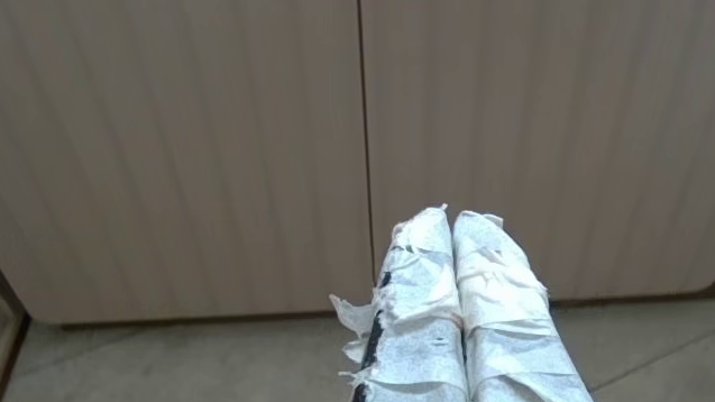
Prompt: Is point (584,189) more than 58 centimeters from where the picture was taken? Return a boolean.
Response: true

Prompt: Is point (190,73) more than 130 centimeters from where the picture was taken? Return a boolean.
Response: false

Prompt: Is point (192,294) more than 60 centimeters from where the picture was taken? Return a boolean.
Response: true

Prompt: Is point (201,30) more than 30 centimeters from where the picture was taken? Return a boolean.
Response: true

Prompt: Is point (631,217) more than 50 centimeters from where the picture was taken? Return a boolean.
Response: true

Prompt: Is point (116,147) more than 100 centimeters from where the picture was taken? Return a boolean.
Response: false

